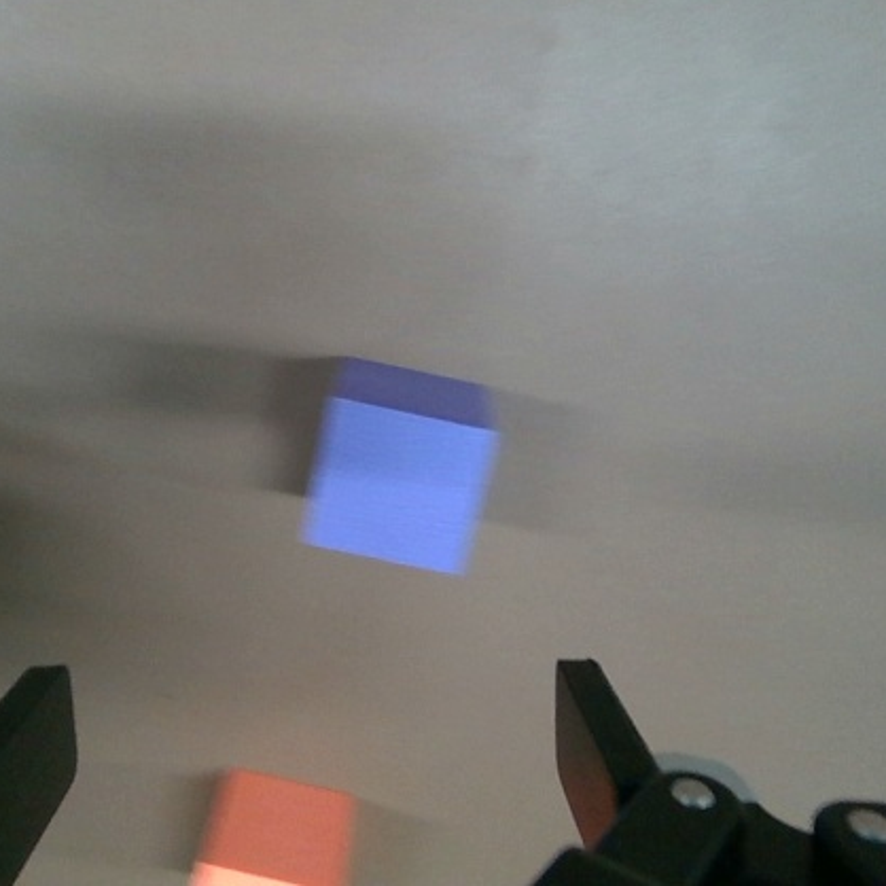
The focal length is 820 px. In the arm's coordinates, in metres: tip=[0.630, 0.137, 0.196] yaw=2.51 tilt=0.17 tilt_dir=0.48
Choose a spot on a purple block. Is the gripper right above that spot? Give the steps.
Purple block: pixel (405, 484)
Where the gripper would land: (365, 442)
Error right in the picture ~ 0.015 m
Error up in the picture ~ -0.015 m
Picture right, in the arm's axes = (cos(yaw), sin(yaw)) = (cos(2.51), sin(2.51)) = (-0.807, 0.590)
Picture up, in the arm's axes = (-sin(yaw), cos(yaw)) = (-0.590, -0.807)
Move = error right * picture right + error up * picture up = 0.015 * (-0.807, 0.590) + (-0.015) * (-0.590, -0.807) = (-0.003, 0.021) m
New position = tip + move = (0.630, 0.137) + (-0.003, 0.021) = (0.627, 0.158) m
Length of the move = sqrt((-0.003)**2 + 0.021**2) = 0.021 m
Lined up (within 0.02 m)? 0.021 >= 0.02, so no
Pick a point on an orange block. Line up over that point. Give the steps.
Orange block: pixel (282, 829)
Where the gripper would land: (365, 442)
Error right in the picture ~ -0.045 m
Error up in the picture ~ -0.209 m
Picture right, in the arm's axes = (cos(yaw), sin(yaw)) = (cos(2.51), sin(2.51)) = (-0.807, 0.590)
Picture up, in the arm's axes = (-sin(yaw), cos(yaw)) = (-0.590, -0.807)
Move = error right * picture right + error up * picture up = -0.045 * (-0.807, 0.590) + (-0.209) * (-0.590, -0.807) = (0.160, 0.142) m
New position = tip + move = (0.630, 0.137) + (0.160, 0.142) = (0.790, 0.279) m
Length of the move = sqrt(0.160**2 + 0.142**2) = 0.214 m
Lined up to begin with (within 0.02 m)? 0.214 >= 0.02, so no
